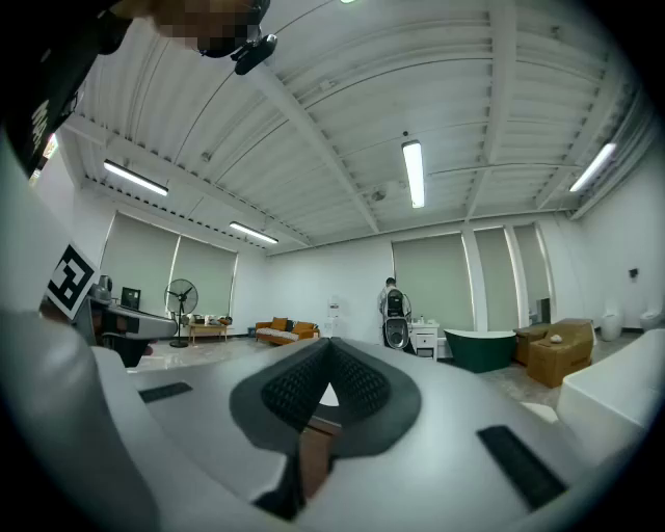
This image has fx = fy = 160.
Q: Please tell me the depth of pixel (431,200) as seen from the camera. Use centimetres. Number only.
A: 239.2
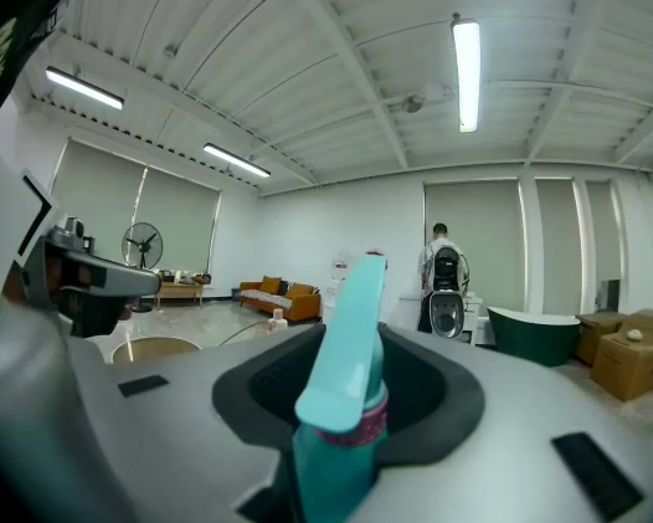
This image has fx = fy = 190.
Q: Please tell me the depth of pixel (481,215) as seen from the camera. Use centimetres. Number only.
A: 213.9
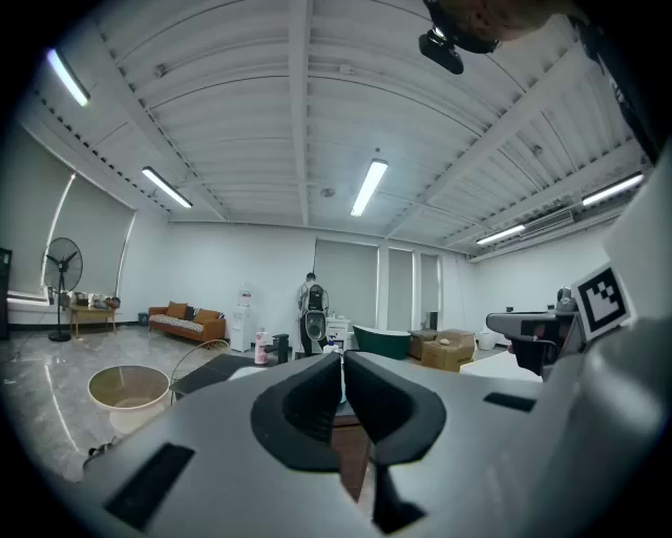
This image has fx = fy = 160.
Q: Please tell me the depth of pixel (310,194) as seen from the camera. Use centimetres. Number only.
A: 254.4
